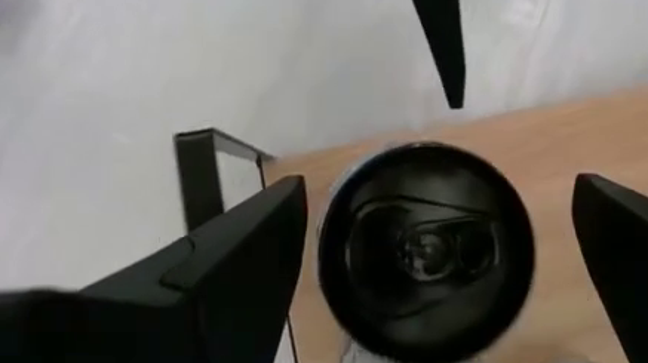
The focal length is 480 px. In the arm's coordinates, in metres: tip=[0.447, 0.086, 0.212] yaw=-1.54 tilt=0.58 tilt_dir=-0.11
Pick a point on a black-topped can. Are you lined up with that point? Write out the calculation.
Black-topped can: pixel (427, 246)
Spot straight below the gripper: (435, 209)
Offset right in the image ≈ -0.001 m
Offset up in the image ≈ -0.009 m
Image right, in the arm's axes = (cos(yaw), sin(yaw)) = (cos(-1.54), sin(-1.54)) = (0.031, -1.000)
Image up, in the arm's axes = (-sin(yaw), cos(yaw)) = (1.000, 0.031)
Move = offset right × image right + offset up × image up = -0.001 × (0.031, -1.000) + (-0.009) × (1.000, 0.031) = (-0.009, 0.001) m
Target = tip + move = (0.447, 0.086) + (-0.009, 0.001) = (0.438, 0.087) m
Length of the move = √((-0.009)² + 0.001²) = 0.009 m
Lined up (within 0.02 m)? 0.009 < 0.02, so yes
